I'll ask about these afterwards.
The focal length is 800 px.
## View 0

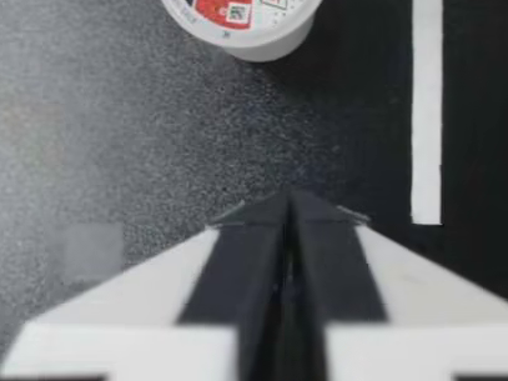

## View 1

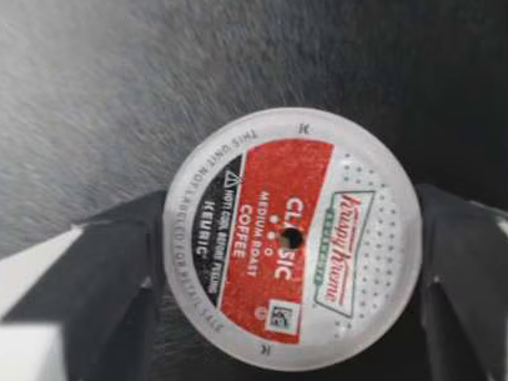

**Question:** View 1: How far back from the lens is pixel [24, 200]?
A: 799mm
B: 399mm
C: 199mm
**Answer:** C

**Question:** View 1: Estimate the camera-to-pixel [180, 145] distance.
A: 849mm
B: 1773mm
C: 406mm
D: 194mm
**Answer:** D

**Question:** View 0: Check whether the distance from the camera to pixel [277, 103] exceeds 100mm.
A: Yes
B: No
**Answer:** A

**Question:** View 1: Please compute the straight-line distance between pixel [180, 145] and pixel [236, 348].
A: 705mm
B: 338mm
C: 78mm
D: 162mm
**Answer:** C

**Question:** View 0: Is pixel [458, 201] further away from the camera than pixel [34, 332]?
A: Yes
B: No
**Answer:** A

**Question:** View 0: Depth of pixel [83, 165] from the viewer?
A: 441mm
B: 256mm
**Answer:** B

